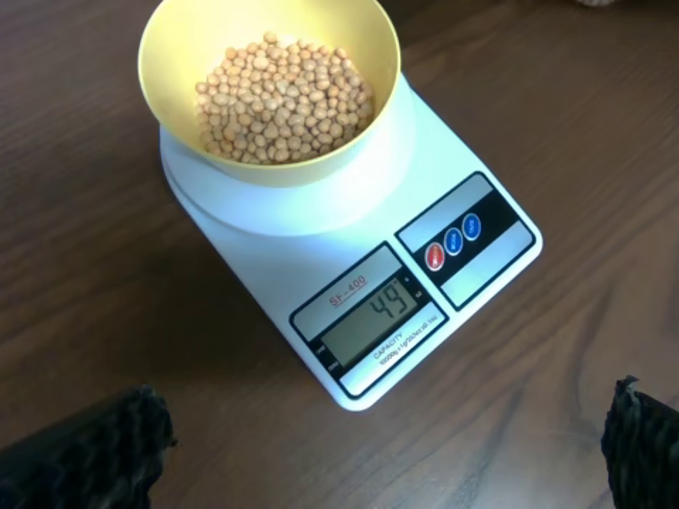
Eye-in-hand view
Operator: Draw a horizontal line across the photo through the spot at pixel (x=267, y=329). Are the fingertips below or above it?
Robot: below
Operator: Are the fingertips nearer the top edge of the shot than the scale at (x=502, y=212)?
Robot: no
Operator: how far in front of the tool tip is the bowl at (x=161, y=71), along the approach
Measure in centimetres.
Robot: approx. 16 cm
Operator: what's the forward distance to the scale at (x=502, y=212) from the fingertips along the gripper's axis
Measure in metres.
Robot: approx. 0.18 m
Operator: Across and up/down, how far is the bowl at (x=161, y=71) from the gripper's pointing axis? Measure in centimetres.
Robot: left by 11 cm; up by 6 cm
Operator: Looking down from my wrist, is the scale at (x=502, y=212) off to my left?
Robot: no
